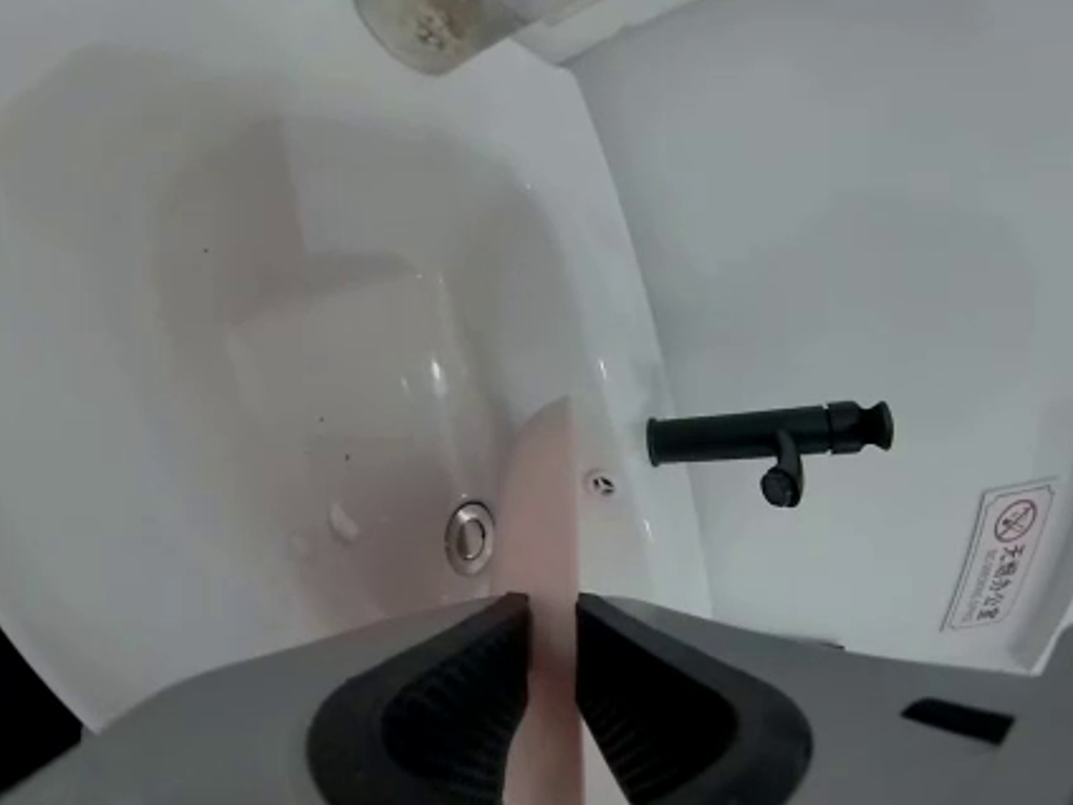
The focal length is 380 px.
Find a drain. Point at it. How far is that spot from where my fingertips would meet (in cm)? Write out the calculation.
Where the fingertips would meet: pixel (573, 587), depth ≈ 11.0 cm
Drain: pixel (470, 531), depth ≈ 30.1 cm
Forward = object depth - fingertip depth = 30.1 - 11.0 = 19.1 cm
Right of the fingertips ≈ -7.1 cm
Down from the fingertips ≈ 4.4 cm
Straight-line distance = √(forward² + right² + down²) = √(19.1² + (-7.1)² + 4.4²) = 20.8 cm
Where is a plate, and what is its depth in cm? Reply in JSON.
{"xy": [551, 652], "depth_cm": 9.9}
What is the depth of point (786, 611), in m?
0.461
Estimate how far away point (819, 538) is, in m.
0.403
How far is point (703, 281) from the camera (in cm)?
34.7
